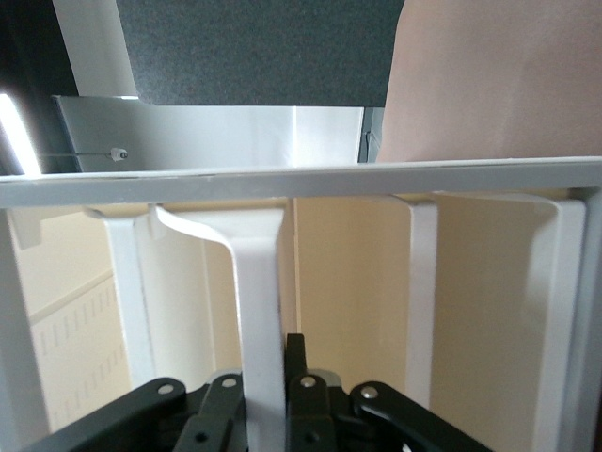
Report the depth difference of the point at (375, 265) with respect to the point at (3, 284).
About 8.7 centimetres
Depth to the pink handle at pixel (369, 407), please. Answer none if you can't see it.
none
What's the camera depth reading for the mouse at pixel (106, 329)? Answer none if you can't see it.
none
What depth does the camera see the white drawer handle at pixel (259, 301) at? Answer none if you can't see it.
About 11.1 centimetres
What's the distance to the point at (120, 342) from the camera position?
About 28.3 centimetres
